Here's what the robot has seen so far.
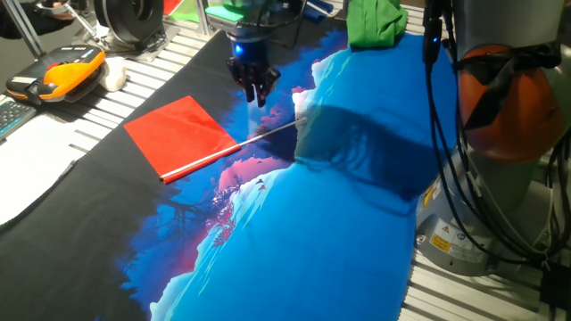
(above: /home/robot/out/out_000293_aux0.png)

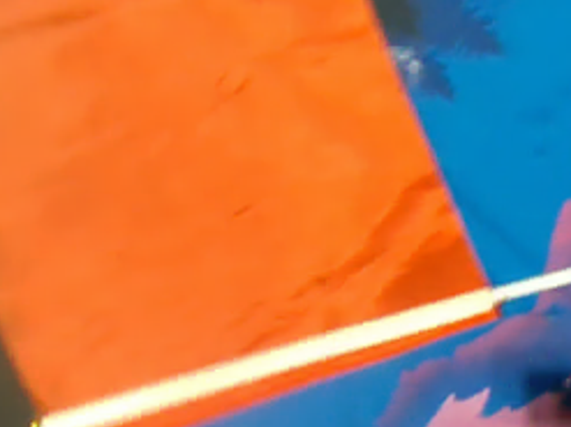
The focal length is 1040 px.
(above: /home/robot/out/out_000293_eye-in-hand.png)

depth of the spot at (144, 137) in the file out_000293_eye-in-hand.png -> Roughly 17.2 in.
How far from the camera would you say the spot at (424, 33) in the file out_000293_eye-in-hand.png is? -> Roughly 16.2 in.
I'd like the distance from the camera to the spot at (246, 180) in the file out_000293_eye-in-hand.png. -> Roughly 16.9 in.
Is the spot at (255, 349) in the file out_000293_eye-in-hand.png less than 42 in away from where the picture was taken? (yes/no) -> Yes.
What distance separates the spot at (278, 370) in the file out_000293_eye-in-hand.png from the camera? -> Roughly 17.0 in.
